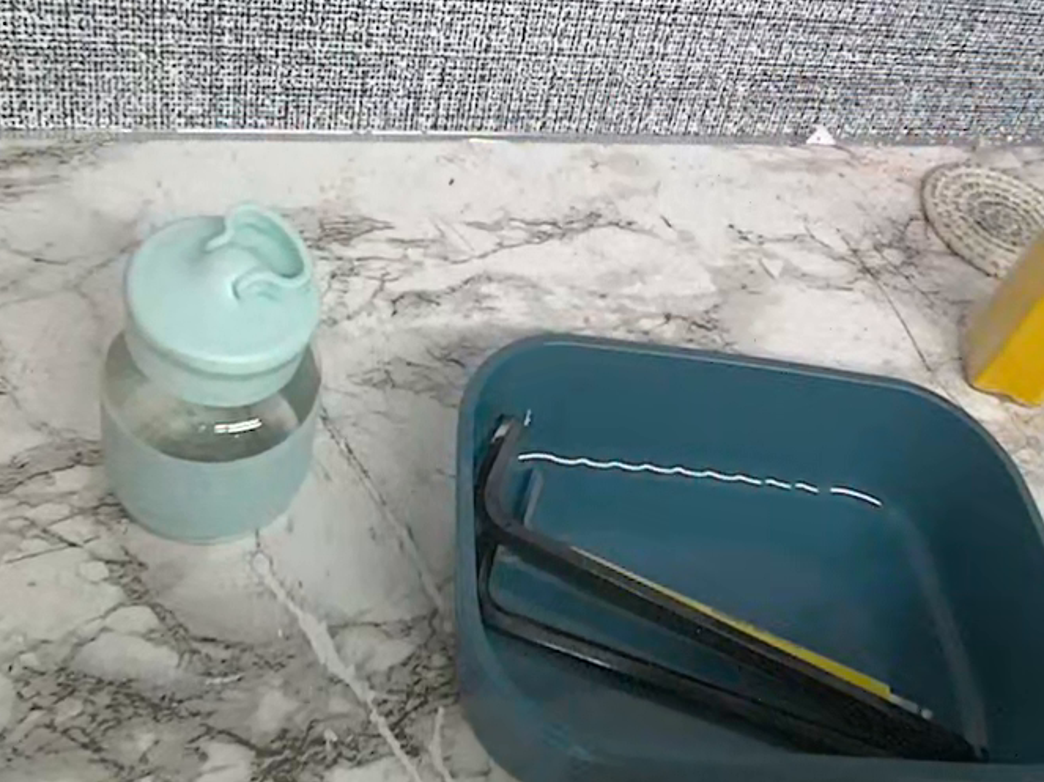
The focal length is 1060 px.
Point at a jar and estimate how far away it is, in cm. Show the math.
Pixel: (210, 378)
Edge pixels: (209, 217), (209, 538)
Span in pixels = 538 - 217 = 321 px
Physical span ≈ 11.4 cm
Depth = focal length × physical span / span in pixels = 1060 × 11.4 / 321 = 37.6 cm
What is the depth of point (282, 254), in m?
0.36
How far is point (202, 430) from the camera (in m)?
0.36
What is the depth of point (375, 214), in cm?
54.8
